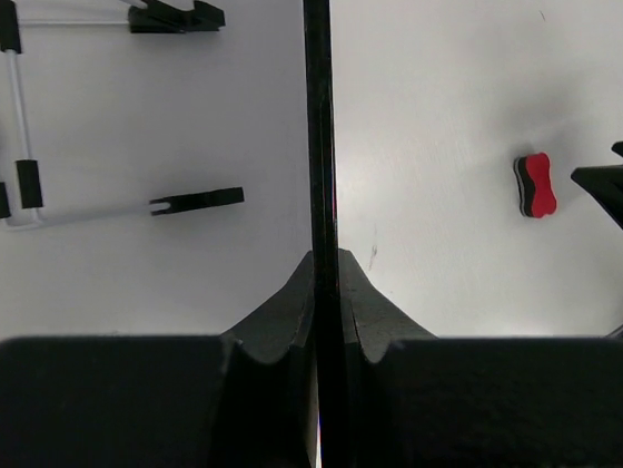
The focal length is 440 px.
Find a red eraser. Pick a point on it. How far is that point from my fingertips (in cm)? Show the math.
Where the fingertips would meet: pixel (330, 257), depth ~ 14.9 cm
Red eraser: pixel (539, 203), depth ~ 49.2 cm
Forward = object depth - fingertip depth = 49.2 - 14.9 = 34.3 cm
Right of the fingertips ~ 23.2 cm
Down from the fingertips ~ -2.2 cm
Total distance = sqrt(forward**2 + right**2 + down**2) = sqrt(34.3**2 + 23.2**2 + (-2.2)**2) = 41.5 cm
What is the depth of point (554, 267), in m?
0.527
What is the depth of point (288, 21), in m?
0.396
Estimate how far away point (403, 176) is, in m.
0.444
